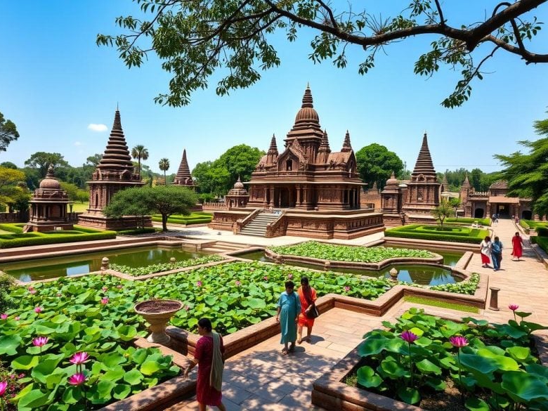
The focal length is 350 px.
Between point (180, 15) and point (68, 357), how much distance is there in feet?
20.8

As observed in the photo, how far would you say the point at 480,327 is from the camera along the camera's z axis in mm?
6385

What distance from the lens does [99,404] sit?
14.9ft

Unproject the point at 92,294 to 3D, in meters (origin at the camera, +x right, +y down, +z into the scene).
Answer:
(-4.63, 2.28, 8.90)

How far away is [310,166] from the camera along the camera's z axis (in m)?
31.1

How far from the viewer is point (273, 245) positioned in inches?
842

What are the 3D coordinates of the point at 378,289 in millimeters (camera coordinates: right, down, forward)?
(3096, 2508, 10549)

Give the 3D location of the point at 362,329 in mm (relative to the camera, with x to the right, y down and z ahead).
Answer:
(1982, 2781, 7924)

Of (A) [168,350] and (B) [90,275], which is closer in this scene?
(A) [168,350]

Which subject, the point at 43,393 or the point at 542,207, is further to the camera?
the point at 542,207

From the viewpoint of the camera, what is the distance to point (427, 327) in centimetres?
640

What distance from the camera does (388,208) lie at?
44.0m

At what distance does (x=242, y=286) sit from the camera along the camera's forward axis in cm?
1015

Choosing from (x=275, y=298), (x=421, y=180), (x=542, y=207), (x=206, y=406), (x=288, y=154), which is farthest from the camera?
(x=421, y=180)

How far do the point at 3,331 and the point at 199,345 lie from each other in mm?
3598

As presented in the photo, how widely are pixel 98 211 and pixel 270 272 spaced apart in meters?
25.8

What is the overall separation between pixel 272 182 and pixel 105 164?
16.4m

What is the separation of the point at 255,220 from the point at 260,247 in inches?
341

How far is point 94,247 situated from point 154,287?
489 inches

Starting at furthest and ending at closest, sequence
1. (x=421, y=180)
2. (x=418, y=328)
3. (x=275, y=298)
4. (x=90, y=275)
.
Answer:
(x=421, y=180) → (x=90, y=275) → (x=275, y=298) → (x=418, y=328)

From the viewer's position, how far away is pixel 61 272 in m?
15.7

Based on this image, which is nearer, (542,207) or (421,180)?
(542,207)

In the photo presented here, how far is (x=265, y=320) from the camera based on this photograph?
7712 millimetres
